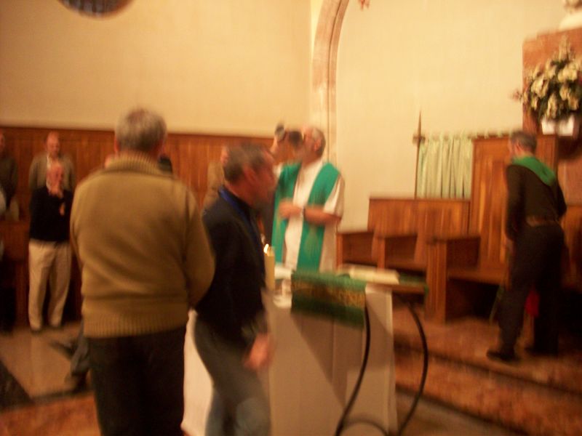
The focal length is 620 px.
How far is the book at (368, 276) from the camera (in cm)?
320.0
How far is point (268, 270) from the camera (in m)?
3.272
